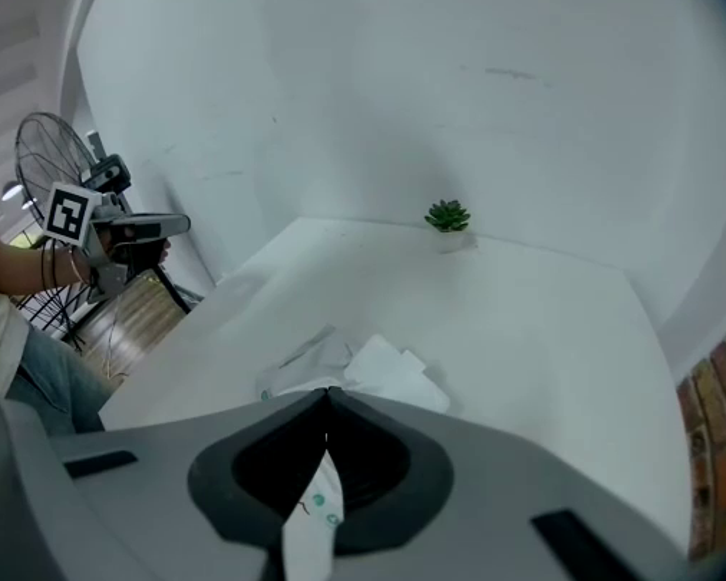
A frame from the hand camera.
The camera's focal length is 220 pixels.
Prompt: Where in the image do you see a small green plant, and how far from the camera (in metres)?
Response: <448, 217>, 0.343 m

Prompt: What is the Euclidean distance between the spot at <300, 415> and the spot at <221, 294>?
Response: I'd say 0.336 m.

